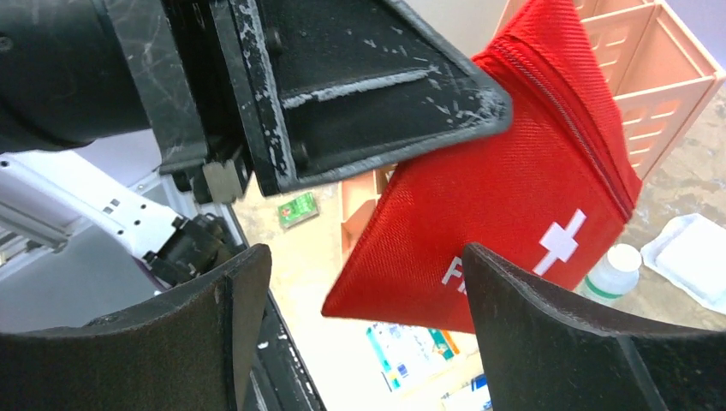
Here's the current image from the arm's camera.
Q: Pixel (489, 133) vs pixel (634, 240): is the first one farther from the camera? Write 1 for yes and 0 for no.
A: 0
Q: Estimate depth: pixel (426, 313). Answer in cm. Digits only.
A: 15.6
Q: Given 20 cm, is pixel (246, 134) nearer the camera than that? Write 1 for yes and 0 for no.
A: 1
